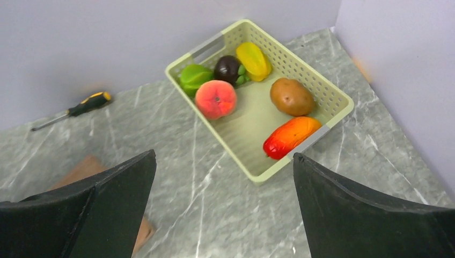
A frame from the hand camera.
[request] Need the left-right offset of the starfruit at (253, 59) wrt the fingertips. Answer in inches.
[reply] right by 1.9
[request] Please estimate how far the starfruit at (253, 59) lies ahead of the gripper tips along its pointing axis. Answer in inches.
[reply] 13.3
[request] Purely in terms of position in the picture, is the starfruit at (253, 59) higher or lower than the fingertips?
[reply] higher
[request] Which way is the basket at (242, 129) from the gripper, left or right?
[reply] right
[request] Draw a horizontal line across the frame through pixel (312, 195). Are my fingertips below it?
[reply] no
